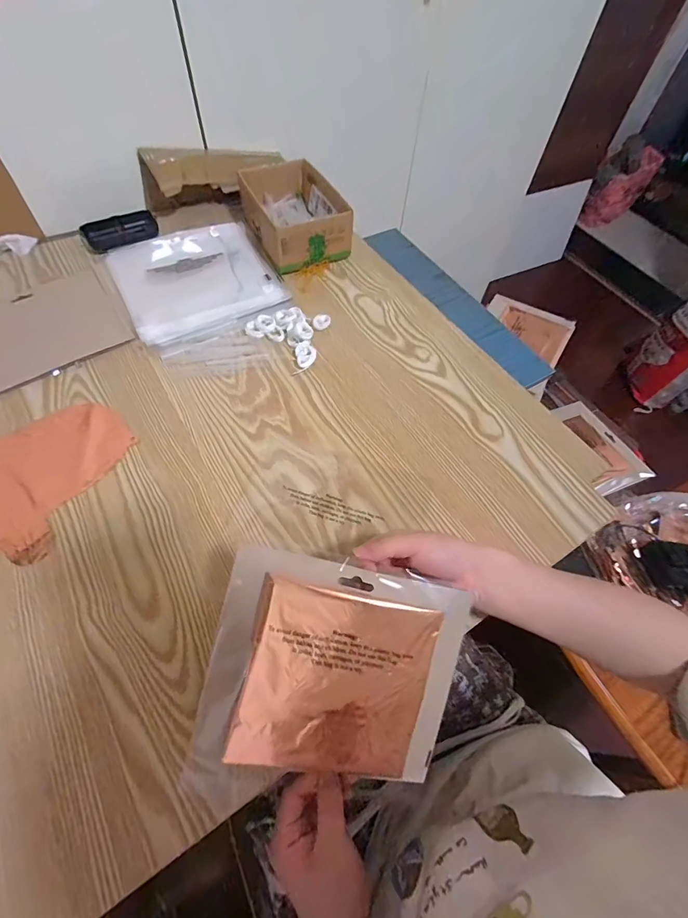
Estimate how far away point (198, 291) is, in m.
0.582
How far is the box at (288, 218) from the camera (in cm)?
63.1
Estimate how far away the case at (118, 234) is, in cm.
63.1
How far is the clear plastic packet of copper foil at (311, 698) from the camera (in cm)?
30.9
